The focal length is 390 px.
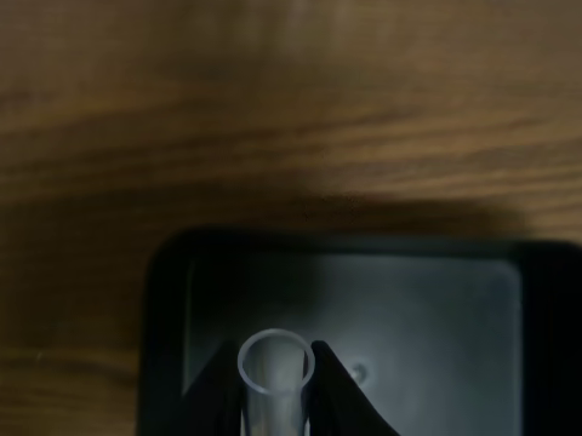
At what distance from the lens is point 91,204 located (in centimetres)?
18.7

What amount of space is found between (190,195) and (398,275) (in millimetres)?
111

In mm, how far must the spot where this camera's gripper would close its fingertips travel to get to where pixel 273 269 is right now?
97

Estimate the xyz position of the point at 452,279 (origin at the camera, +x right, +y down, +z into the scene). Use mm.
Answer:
(82, 31, 203)

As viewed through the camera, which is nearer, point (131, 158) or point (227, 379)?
point (227, 379)

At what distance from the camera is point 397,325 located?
19.8 cm

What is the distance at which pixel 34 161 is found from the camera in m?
0.186

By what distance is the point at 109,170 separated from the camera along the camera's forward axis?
0.621ft

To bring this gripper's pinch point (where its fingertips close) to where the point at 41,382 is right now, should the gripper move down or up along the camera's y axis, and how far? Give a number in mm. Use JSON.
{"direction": "down", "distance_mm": 41}

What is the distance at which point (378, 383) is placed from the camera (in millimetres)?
194

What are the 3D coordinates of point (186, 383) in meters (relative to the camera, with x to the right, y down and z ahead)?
(-0.049, 0.078, 0.182)

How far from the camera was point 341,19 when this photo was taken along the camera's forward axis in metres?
0.213

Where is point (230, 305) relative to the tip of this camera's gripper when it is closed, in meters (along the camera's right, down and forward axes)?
(-0.025, 0.007, 0.093)

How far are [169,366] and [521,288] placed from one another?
178 millimetres

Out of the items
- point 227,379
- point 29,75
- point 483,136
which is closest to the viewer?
point 227,379

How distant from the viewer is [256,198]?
0.196 m

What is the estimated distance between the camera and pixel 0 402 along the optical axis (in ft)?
0.574

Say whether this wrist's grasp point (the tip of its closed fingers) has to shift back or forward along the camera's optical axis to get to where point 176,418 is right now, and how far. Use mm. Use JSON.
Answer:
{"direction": "back", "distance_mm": 34}

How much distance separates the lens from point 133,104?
0.195 m

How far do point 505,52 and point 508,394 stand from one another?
0.182 m

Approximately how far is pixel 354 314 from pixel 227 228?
0.076 metres

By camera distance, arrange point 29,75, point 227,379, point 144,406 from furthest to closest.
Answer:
1. point 29,75
2. point 144,406
3. point 227,379

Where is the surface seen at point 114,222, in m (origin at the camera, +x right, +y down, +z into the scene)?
(-0.086, 0.002, 0.187)

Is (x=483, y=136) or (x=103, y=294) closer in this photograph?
(x=103, y=294)

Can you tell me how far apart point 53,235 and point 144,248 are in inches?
1.73

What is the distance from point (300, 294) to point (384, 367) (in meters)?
0.055
